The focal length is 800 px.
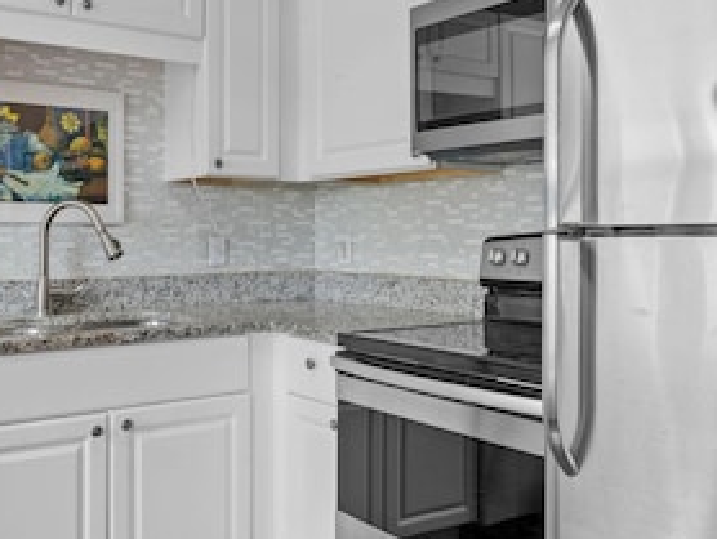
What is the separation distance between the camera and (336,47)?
2.68 meters

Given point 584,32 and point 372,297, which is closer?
point 584,32

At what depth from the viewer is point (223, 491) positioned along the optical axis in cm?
236

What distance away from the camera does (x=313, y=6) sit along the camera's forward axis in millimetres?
2783

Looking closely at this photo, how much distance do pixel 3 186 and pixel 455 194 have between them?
1.49 meters

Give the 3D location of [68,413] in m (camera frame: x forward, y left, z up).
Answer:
(2.06, 0.77, -0.38)

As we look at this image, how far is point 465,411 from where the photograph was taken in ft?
5.62

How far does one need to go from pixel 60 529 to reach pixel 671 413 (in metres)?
1.57

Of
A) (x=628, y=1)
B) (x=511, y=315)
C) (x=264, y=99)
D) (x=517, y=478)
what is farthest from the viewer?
(x=264, y=99)

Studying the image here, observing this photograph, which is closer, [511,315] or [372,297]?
[511,315]

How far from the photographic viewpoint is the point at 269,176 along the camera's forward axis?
2836 millimetres

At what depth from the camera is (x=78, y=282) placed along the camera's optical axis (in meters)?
2.65

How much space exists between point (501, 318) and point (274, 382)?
0.80 m

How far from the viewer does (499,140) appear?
1.97 m

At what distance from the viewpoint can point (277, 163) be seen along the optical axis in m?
2.83

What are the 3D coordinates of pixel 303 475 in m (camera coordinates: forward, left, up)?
(2.36, 0.17, -0.60)

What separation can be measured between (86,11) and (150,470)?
1.38 m

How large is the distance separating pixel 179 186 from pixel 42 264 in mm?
655

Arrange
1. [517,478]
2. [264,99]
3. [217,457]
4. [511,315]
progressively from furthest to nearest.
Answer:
1. [264,99]
2. [217,457]
3. [511,315]
4. [517,478]

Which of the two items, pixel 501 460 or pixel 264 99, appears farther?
pixel 264 99

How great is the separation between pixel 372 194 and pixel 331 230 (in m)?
0.27

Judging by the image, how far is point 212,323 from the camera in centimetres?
237

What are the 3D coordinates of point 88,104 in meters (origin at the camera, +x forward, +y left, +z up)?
(2.66, 0.93, 0.57)
